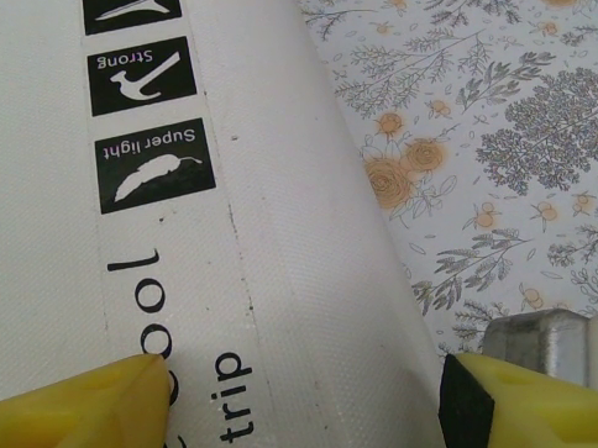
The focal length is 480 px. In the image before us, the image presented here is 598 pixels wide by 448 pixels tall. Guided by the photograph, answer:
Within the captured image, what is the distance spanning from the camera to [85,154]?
0.114 meters

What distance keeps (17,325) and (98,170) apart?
37mm

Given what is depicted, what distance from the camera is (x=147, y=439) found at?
0.083 metres

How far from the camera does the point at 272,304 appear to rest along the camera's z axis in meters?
0.101

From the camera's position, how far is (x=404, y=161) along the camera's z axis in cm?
36.9

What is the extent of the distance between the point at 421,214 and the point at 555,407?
0.932 ft

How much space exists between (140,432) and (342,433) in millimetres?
36

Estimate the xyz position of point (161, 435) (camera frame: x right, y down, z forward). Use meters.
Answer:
(-0.026, 0.039, 0.090)

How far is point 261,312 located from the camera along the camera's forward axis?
10.0 centimetres

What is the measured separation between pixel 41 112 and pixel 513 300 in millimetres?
298

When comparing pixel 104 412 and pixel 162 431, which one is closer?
pixel 104 412

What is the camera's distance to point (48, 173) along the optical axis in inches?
4.42

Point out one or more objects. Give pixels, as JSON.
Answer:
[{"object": "printed shell", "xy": [157, 169]}]

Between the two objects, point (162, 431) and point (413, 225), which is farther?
point (413, 225)

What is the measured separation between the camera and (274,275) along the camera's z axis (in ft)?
0.339

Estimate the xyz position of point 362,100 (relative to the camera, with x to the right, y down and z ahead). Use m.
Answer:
(0.053, -0.103, 0.396)

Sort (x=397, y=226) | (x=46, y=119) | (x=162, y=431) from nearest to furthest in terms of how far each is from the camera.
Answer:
(x=162, y=431), (x=46, y=119), (x=397, y=226)

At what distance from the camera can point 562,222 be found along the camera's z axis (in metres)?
0.344
